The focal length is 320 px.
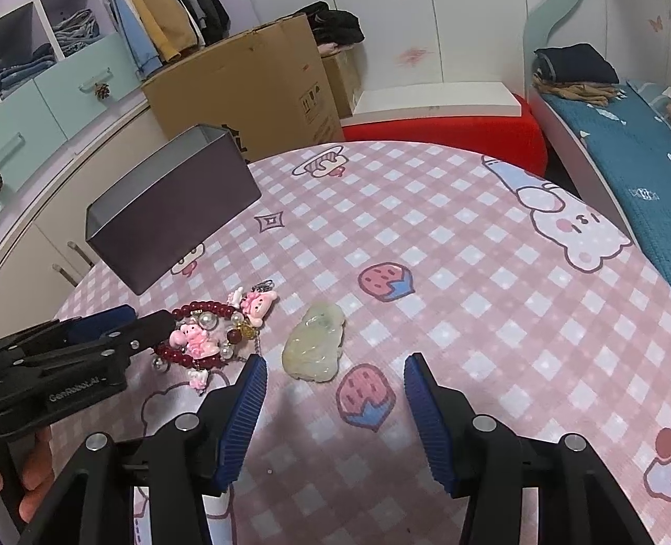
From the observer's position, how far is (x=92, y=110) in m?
0.667

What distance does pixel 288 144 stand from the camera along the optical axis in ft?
2.673

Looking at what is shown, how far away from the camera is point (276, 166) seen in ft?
0.995

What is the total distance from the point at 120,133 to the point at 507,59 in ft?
4.777

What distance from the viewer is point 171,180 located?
0.702 feet

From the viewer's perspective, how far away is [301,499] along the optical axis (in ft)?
0.373

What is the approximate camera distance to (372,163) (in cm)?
26.1

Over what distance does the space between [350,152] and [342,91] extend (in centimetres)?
92.8

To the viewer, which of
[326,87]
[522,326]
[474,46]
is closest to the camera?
[522,326]

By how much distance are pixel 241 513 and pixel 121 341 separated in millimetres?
104

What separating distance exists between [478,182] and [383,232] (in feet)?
0.274

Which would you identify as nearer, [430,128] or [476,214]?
[476,214]

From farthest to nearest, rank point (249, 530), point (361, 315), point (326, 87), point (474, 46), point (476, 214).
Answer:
point (474, 46)
point (326, 87)
point (476, 214)
point (361, 315)
point (249, 530)

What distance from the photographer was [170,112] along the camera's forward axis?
2.521 ft

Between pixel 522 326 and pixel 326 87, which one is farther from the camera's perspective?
pixel 326 87

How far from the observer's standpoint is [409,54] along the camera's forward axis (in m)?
1.123

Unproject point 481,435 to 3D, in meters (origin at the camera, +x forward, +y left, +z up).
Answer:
(0.069, -0.037, -0.041)

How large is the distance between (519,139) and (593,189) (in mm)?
408

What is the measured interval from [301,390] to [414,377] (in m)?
0.063

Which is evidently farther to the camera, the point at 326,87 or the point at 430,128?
the point at 430,128

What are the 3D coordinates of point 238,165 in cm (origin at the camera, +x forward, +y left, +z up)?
(24.6, 7.8, 8.8)

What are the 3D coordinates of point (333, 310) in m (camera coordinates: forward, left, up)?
(0.170, 0.001, -0.020)

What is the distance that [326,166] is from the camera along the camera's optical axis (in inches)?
10.94
